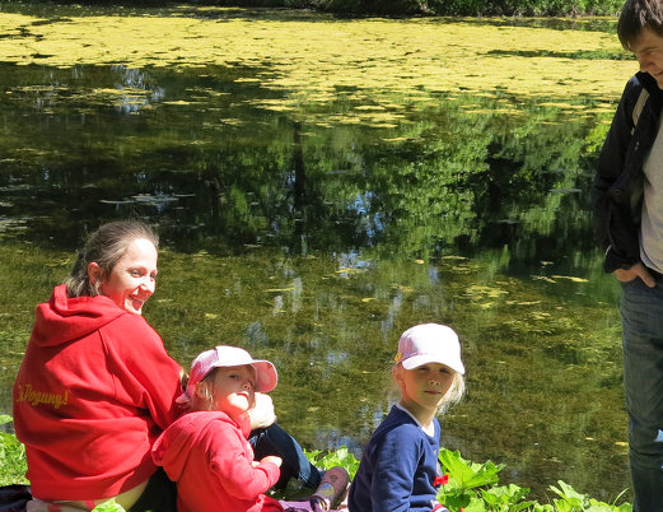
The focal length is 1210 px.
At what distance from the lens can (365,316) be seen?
7.57m

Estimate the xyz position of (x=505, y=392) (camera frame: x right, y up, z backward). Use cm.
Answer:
(92, -72, -646)

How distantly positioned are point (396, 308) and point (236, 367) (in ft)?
12.4

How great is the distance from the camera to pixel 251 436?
4345 mm

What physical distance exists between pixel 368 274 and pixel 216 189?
9.43 feet

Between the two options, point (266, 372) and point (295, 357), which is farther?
point (295, 357)

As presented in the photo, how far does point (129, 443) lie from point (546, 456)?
248cm

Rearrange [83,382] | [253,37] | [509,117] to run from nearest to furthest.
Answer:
[83,382], [509,117], [253,37]

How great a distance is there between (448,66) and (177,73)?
4.06 m

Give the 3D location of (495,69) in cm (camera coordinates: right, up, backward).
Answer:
(245, 278, -1810)

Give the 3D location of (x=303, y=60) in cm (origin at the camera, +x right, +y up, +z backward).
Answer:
(-44, 305, -1886)

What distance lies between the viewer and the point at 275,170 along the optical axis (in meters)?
11.8

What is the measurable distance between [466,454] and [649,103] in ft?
7.85

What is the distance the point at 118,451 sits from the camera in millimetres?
3896

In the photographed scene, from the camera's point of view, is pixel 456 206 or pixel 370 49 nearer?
pixel 456 206

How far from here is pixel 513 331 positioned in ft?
24.3

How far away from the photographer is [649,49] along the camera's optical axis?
3531 mm

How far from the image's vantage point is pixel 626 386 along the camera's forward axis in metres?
4.04

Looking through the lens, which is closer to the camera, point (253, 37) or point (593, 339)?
point (593, 339)

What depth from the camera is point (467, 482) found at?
473 centimetres

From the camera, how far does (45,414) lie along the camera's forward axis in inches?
155

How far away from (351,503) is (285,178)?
7.66 metres

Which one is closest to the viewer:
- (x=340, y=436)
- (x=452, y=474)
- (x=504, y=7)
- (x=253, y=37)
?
(x=452, y=474)
